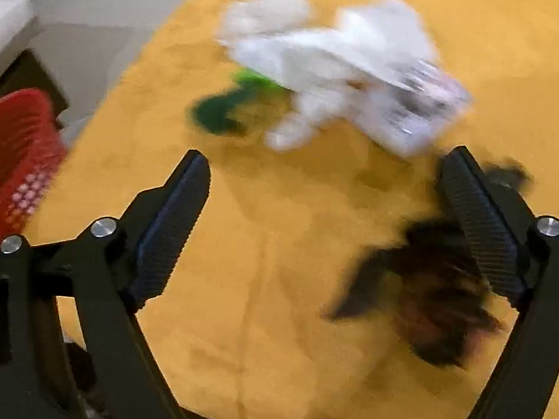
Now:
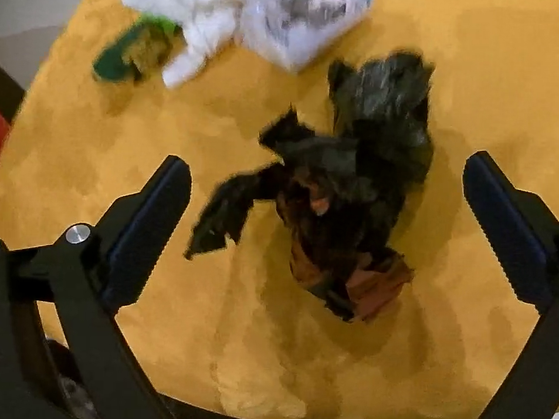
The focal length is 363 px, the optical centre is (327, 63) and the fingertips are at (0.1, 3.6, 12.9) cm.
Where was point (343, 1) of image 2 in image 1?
[445, 96]
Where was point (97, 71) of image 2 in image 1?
[191, 117]
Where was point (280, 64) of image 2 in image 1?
[389, 147]
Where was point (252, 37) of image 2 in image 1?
[364, 118]
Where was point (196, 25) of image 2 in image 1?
[310, 97]
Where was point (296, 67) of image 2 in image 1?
[404, 152]
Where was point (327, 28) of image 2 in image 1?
[431, 120]
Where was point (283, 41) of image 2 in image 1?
[396, 129]
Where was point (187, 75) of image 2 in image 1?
[297, 143]
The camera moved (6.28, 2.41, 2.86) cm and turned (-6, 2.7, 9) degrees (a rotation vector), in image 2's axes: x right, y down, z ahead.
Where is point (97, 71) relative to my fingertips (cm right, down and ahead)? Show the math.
Same point in image 1: (191, 117)
Lens distortion: too large to triangulate
Depth ~ 22.3 cm
Right of the camera ~ -16.6 cm
Down from the camera ~ 0.6 cm
Offset = (right, down, depth) - fingertips = (-16.6, 0.6, 22.3) - (0.1, 3.6, 12.9) = (-16.7, -3.0, 9.4) cm
Would the fingertips close on that exact spot? no
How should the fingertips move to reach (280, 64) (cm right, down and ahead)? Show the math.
Same point in image 1: (389, 147)
Lens distortion: small
Corrected for the turn = (389, 147) rotated by (6, -2.7, -9) degrees = (380, 98)
Disparity in x = 380 - 280 = 100 px
Pixels from centre = 380 - 327 = 53 px
Depth = (focal length * move right - pixels from centre * move ahead) / disparity = (363 * 6.28 - 53 * 2.86) / 100 = (2279.64 - 151.58) / 100 = 2128.06 / 100 = 21.3 cm
Right of the camera = (x - centre x) * depth / focal length = (280 - 327) * 21.3 / 363 = -2.8 cm
Down from the camera = (y - centre y) * depth / focal length = (64 - 63) * 21.3 / 363 = 0.1 cm
Offset = (right, down, depth) - fingertips = (-2.8, 0.1, 21.3) - (0.1, 3.6, 12.9) = (-2.9, -3.5, 8.4) cm
Would the fingertips close on that exact spot? no
